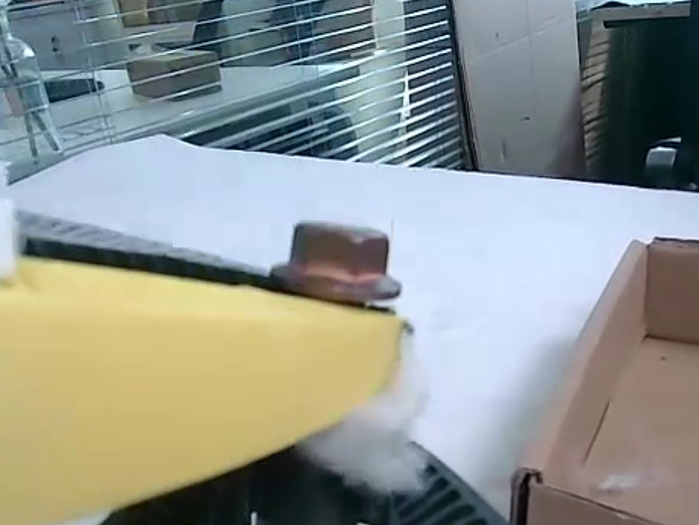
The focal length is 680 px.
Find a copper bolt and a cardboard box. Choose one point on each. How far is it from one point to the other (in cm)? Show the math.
Copper bolt: at (337, 264), depth ≈ 11.2 cm
Cardboard box: at (660, 477), depth ≈ 20.9 cm
Gap across the image ≈ 11.2 cm
Depth gap = 20.9 - 11.2 = 9.7 cm
Straight-line distance = sqrt(gap across the image^2 + depth gap^2) = sqrt(11.2^2 + 9.7^2) = 14.8 cm
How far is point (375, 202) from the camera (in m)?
0.448
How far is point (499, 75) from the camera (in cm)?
105.5
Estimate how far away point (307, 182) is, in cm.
49.6
